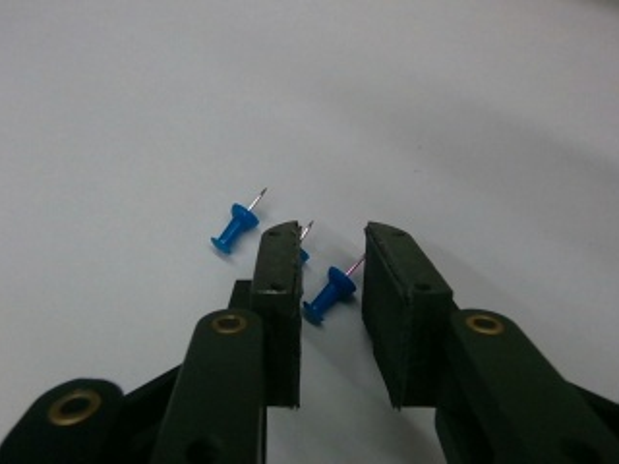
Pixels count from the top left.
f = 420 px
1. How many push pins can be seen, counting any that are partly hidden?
Three push pins
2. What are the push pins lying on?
The push pins are lying on a plain white surface.
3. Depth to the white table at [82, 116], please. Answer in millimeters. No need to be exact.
The camera sees the white table at [82, 116] at a depth of 147 mm.
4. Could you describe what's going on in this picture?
A black gripper with two jaws reaches over a plain white surface. A few blue push pins with metal points lie on the surface, with one between the jaws and another partly hidden behind the left jaw. Brass-coloured rings are visible on the gripper's black parts.
